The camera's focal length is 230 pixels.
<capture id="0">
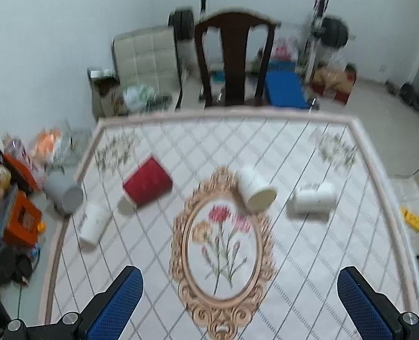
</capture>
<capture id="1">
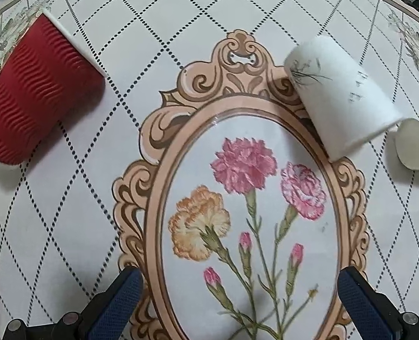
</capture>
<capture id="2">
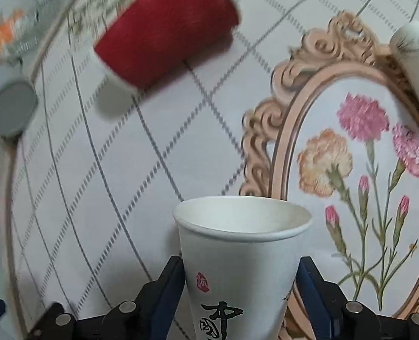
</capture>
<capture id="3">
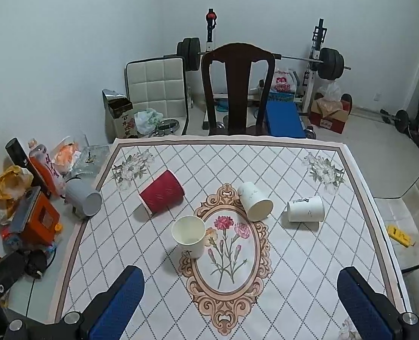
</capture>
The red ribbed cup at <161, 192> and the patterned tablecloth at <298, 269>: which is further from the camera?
the red ribbed cup

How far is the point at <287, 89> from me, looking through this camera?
206.8 centimetres

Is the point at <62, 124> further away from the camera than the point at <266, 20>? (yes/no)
no

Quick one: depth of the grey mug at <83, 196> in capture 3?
59.2 centimetres

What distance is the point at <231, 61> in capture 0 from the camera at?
119.7 centimetres

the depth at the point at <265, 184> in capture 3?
68.5 centimetres

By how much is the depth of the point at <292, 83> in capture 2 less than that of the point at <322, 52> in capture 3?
165.6 centimetres

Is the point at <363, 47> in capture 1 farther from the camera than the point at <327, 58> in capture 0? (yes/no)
no

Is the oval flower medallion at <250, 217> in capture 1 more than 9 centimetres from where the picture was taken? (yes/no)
yes

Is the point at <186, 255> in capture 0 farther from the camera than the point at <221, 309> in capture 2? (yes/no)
yes

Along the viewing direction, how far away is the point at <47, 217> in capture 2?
21.2 centimetres

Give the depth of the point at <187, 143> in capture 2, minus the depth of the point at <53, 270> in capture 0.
-26.5 centimetres

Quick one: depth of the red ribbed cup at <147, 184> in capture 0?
51.2 centimetres

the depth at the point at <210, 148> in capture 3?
82.4 centimetres

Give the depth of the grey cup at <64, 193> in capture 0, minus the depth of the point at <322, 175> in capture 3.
-19.6 centimetres

